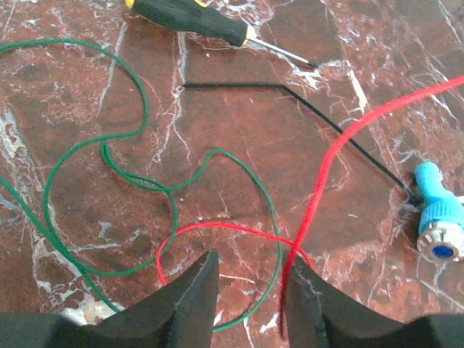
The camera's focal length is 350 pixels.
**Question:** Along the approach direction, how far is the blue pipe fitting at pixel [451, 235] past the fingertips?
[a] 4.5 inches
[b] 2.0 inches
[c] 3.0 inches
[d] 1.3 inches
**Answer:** [c] 3.0 inches

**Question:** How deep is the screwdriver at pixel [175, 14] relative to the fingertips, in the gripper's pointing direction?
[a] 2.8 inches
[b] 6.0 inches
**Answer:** [b] 6.0 inches

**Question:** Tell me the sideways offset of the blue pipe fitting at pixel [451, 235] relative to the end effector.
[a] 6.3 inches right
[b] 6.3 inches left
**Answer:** [a] 6.3 inches right

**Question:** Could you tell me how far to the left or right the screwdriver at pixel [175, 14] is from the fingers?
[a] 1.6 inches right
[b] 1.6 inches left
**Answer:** [b] 1.6 inches left

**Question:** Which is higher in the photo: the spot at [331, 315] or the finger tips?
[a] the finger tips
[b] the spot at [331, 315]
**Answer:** [a] the finger tips

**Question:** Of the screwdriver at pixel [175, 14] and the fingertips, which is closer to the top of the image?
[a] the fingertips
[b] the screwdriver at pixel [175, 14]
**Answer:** [b] the screwdriver at pixel [175, 14]

